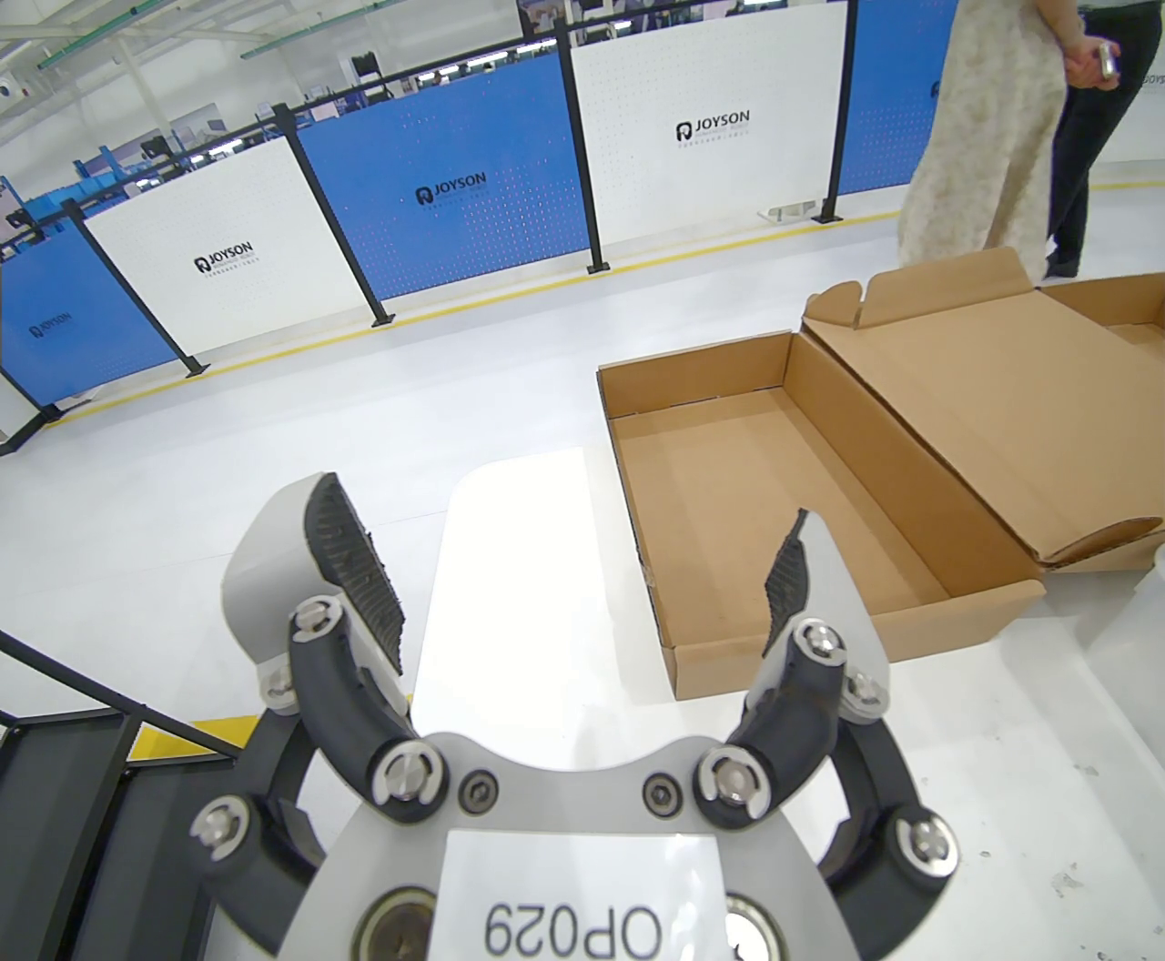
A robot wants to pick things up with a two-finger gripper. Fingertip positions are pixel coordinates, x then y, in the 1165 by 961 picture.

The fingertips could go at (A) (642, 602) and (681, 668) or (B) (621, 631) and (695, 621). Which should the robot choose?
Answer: B

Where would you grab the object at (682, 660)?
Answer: [[635, 626], [674, 602]]

